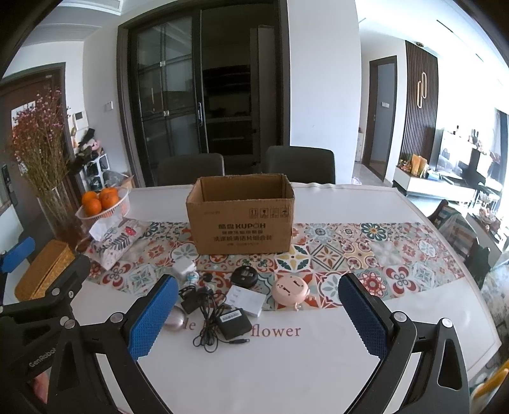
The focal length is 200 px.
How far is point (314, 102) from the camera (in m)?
1.308
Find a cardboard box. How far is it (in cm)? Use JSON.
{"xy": [235, 214], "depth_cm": 40.5}
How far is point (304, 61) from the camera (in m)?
1.115
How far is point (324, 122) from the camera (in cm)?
140.1
